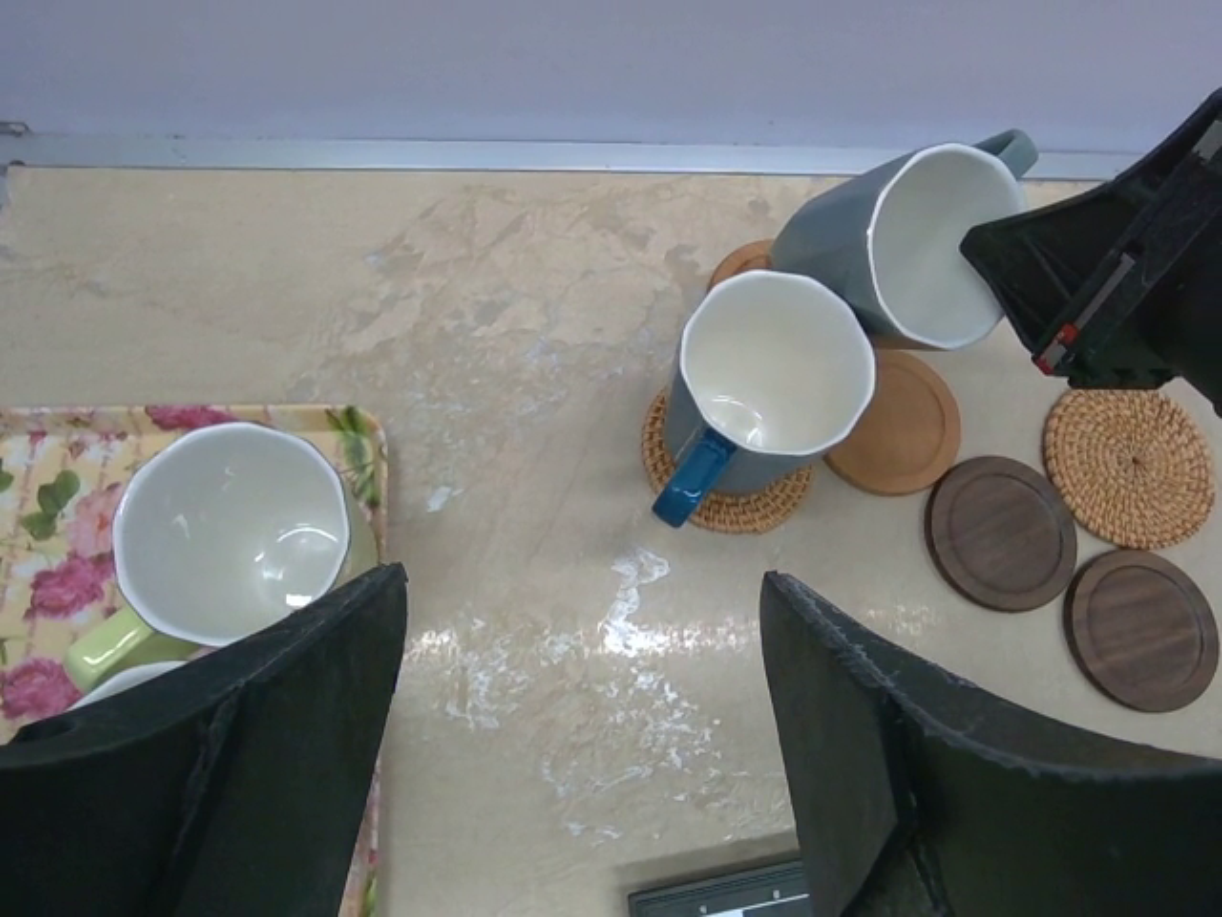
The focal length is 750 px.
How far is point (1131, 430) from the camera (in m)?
0.45
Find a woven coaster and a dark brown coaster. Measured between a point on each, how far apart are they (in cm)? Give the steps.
Woven coaster: pixel (1127, 453), depth ≈ 44.4 cm
Dark brown coaster: pixel (1138, 619), depth ≈ 41.5 cm
Difference in the image plane ≈ 9.5 cm
Depth difference = 44.4 − 41.5 = 2.9 cm
Straight-line distance = √(difference in the image plane² + depth difference²) = √(9.5² + 2.9²) = 9.9 cm
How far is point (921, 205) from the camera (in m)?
0.34
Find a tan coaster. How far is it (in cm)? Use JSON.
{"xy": [902, 447], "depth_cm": 42.9}
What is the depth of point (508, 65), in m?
0.43
